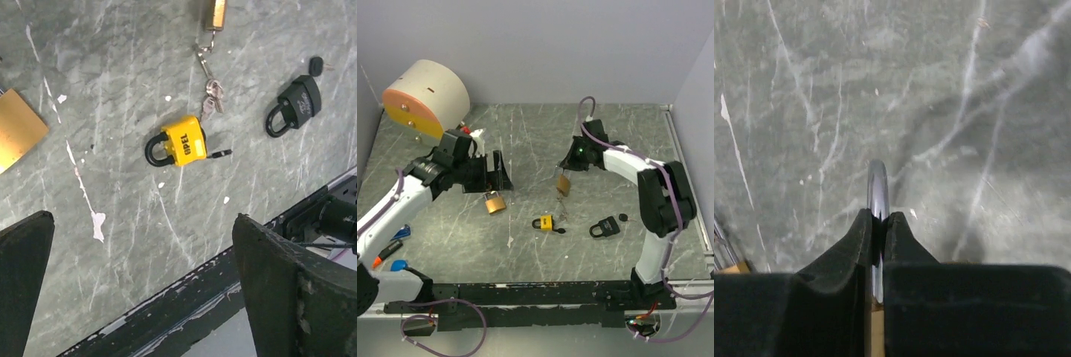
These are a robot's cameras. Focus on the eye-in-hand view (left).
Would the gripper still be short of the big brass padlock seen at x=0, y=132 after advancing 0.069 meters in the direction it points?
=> Yes
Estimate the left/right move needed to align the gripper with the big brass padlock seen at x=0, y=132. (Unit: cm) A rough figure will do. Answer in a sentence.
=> The side-to-side move that centers the gripper on the big brass padlock seen at x=0, y=132 is 12 centimeters left.
